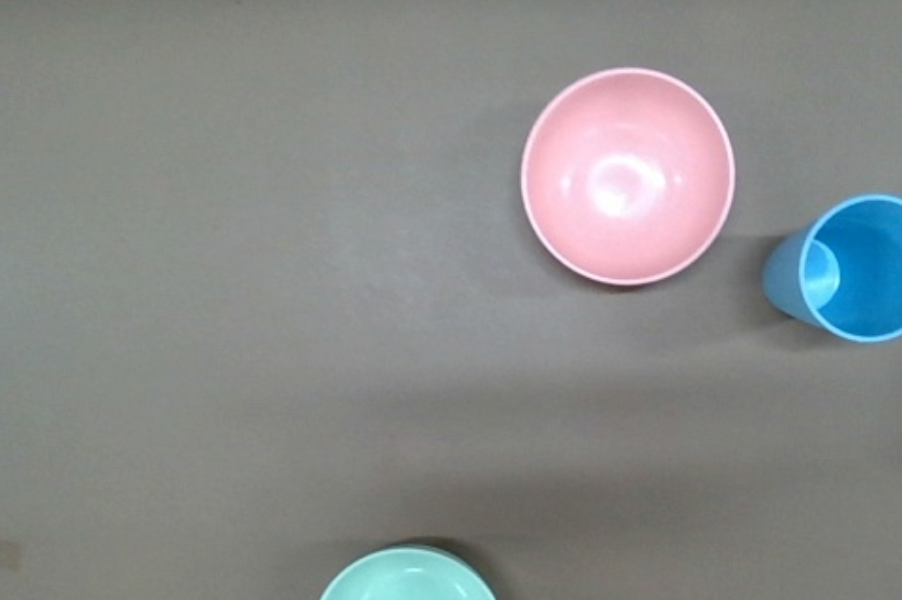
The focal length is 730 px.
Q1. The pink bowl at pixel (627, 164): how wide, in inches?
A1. 5.3 inches

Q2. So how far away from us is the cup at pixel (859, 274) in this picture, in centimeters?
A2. 48.4 centimeters

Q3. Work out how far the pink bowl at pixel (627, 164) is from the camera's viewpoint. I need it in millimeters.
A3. 497 millimeters

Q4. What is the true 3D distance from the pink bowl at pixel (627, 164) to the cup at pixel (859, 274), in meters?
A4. 0.173 meters

